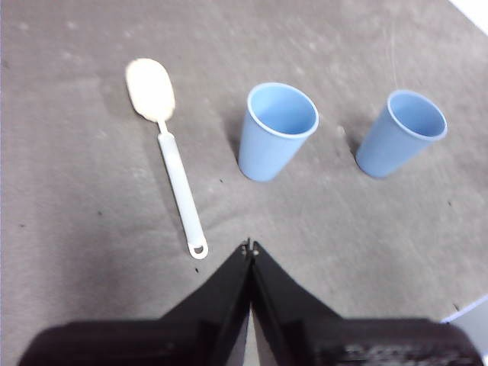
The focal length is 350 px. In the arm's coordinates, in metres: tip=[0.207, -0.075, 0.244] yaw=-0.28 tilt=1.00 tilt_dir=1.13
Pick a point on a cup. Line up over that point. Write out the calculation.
Cup: pixel (282, 116)
Going straight down, the gripper lands at: (190, 361)
Gap right in the picture ≈ 0.083 m
Gap up in the picture ≈ 0.272 m
Picture right, in the arm's axes = (cos(yaw), sin(yaw)) = (cos(-0.28), sin(-0.28)) = (0.961, -0.276)
Picture up, in the arm's axes = (-sin(yaw), cos(yaw)) = (0.276, 0.961)
Move = gap right × picture right + gap up × picture up = 0.083 × (0.961, -0.276) + 0.272 × (0.276, 0.961) = (0.155, 0.238) m
New position = tip + move = (0.207, -0.075) + (0.155, 0.238) = (0.362, 0.163) m
Length of the move = √(0.155² + 0.238²) = 0.284 m
Lined up already (within 0.02 m)? 0.284 ≥ 0.02, so no
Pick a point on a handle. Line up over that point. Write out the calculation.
Handle: pixel (195, 238)
Going straight down, the gripper lands at: (190, 361)
Gap right in the picture ≈ -0.008 m
Gap up in the picture ≈ 0.118 m
Picture right, in the arm's axes = (cos(yaw), sin(yaw)) = (cos(-0.28), sin(-0.28)) = (0.961, -0.276)
Picture up, in the arm's axes = (-sin(yaw), cos(yaw)) = (0.276, 0.961)
Move = gap right × picture right + gap up × picture up = -0.008 × (0.961, -0.276) + 0.118 × (0.276, 0.961) = (0.025, 0.116) m
New position = tip + move = (0.207, -0.075) + (0.025, 0.116) = (0.232, 0.041) m
Length of the move = √(0.025² + 0.116²) = 0.119 m
Lined up already (within 0.02 m)? 0.119 ≥ 0.02, so no
